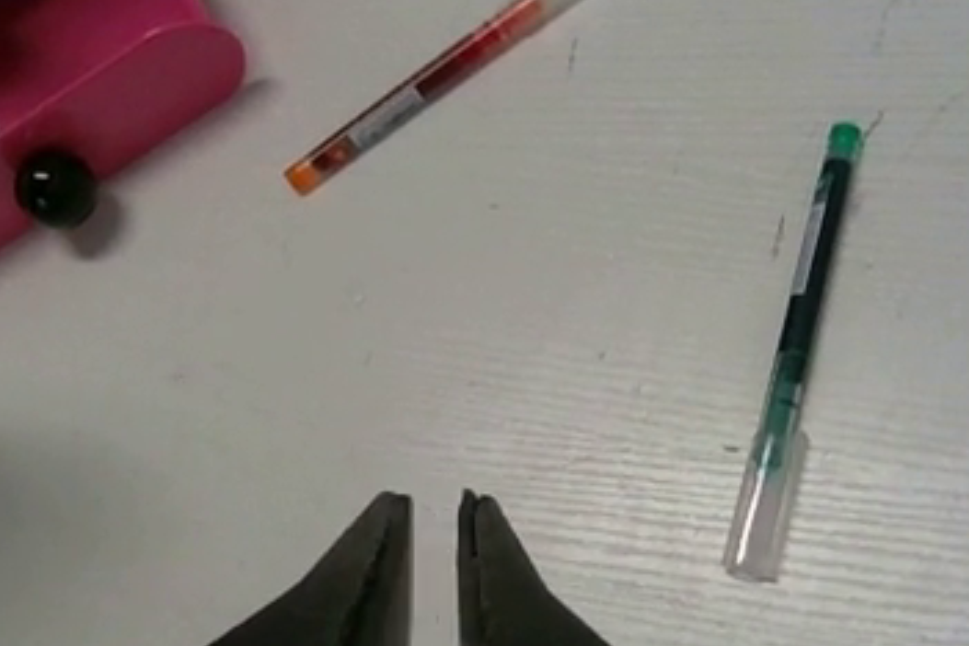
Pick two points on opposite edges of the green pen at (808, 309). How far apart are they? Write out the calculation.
Real span ≈ 14.3 cm
Edges: (748, 577), (851, 125)
Span in the image = √((851 - 748)² + (577 - 125)²) = 464 px
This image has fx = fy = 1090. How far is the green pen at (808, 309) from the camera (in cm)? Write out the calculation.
Distance = focal length · real span / span in the image = 1090 · 14.3 / 464 = 33.6 cm
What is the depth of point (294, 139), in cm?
41.4
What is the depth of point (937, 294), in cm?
31.4
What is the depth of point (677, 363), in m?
0.33
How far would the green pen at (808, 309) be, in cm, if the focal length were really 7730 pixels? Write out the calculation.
Distance = focal length · real span / span in the image = 7730 · 14.3 / 464 = 238.2 cm
